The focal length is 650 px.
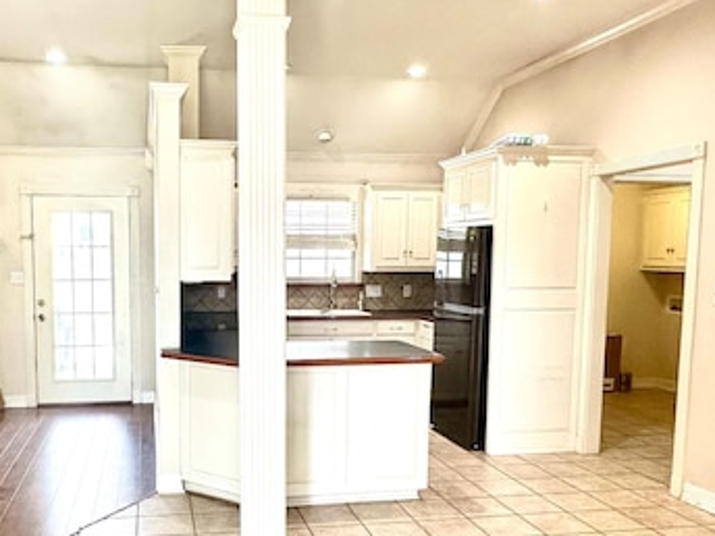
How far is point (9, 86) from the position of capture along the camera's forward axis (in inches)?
207

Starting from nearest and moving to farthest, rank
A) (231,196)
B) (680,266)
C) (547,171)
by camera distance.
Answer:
(231,196)
(547,171)
(680,266)

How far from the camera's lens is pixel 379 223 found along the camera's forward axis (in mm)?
6587

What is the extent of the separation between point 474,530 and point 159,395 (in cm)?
200

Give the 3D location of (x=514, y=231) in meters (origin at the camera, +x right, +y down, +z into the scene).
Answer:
(1.09, -0.24, 4.92)

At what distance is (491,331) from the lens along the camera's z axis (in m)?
4.93

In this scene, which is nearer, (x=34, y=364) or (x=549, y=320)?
(x=549, y=320)

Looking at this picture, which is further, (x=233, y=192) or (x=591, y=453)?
(x=591, y=453)

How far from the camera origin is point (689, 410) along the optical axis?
13.7 ft

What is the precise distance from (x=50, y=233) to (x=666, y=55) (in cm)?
521

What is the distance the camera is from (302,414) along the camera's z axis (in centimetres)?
374

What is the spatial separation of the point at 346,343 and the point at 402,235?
2507 millimetres

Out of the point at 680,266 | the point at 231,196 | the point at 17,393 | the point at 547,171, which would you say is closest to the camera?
the point at 231,196

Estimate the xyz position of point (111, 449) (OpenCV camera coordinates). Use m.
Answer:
(-1.90, 1.40, 4.67)

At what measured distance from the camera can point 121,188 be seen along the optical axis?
618cm

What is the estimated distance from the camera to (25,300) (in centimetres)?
597

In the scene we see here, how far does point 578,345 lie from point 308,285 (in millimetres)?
2671

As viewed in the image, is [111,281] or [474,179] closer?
[474,179]

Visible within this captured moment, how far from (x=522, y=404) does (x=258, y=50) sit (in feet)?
11.3

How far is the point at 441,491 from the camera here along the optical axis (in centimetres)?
410

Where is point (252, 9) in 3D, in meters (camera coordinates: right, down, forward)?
(-0.41, -0.97, 2.50)

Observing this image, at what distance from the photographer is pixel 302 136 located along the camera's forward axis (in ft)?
20.8

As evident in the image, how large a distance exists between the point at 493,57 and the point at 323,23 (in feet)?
5.02
